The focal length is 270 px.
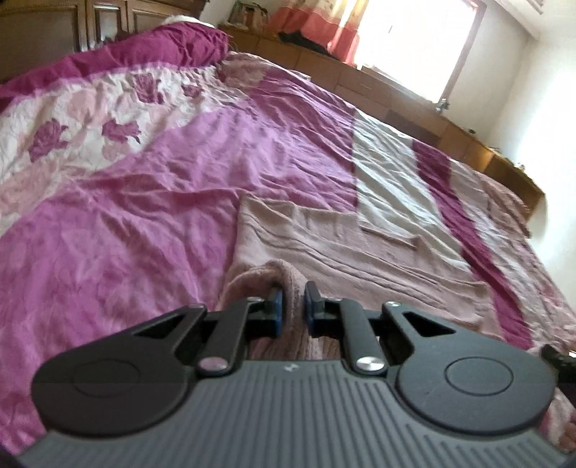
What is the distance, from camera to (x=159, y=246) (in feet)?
0.901

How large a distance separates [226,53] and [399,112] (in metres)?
1.715

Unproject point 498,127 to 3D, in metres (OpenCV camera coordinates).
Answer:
(2.461, -1.123, 2.340)

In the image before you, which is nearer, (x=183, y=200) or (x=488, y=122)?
(x=183, y=200)

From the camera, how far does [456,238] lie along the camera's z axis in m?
0.615

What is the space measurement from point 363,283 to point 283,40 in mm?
2354

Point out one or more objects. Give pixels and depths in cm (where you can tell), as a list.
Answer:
- wooden ledge [414, 108]: 215.8 cm
- dusty-pink cable-knit cardigan [360, 248]

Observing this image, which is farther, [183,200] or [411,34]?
[411,34]

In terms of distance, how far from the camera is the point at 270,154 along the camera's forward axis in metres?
0.590

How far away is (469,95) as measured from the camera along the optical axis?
2308mm

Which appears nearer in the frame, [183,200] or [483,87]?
[183,200]

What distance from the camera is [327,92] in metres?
1.130

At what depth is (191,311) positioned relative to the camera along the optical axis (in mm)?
88

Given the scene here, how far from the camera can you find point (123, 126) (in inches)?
16.84

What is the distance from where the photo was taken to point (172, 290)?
240 millimetres

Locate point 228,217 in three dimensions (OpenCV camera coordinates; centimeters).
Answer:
(-8.6, -0.6, 36.0)

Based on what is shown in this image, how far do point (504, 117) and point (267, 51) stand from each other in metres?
2.759

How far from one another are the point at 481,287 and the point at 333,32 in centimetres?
249.5
